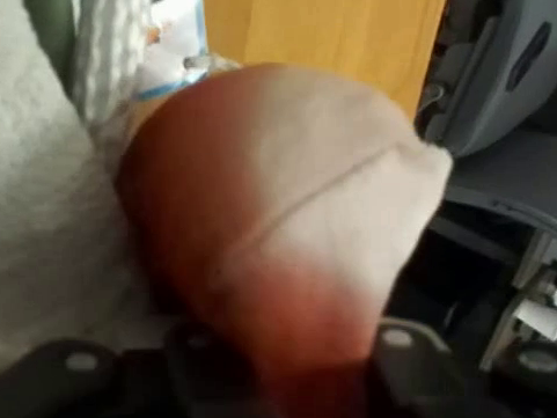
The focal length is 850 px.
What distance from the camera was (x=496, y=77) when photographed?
1.901 metres

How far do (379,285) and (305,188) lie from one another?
0.018m

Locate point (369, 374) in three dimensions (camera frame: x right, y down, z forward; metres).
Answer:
(0.013, 0.024, 0.130)

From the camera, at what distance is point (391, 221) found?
13.8cm

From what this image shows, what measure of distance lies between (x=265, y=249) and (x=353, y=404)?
2.6 cm

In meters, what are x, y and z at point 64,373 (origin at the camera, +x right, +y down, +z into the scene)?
(-0.029, 0.023, 0.113)

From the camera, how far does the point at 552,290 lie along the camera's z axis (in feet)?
8.210

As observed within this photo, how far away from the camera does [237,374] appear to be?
119 millimetres

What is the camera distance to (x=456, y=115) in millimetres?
1946

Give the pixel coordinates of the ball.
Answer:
(266, 193)

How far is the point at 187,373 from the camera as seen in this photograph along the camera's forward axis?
0.117 m

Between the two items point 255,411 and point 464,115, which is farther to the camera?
point 464,115

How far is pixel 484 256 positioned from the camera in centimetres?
266.1

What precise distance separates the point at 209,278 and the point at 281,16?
0.156 meters

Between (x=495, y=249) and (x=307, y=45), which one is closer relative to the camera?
(x=307, y=45)

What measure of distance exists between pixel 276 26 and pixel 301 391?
16.6 cm

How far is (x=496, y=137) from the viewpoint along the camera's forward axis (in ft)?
6.721

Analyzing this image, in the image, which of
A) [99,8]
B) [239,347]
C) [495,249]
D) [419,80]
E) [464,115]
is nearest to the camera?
[239,347]
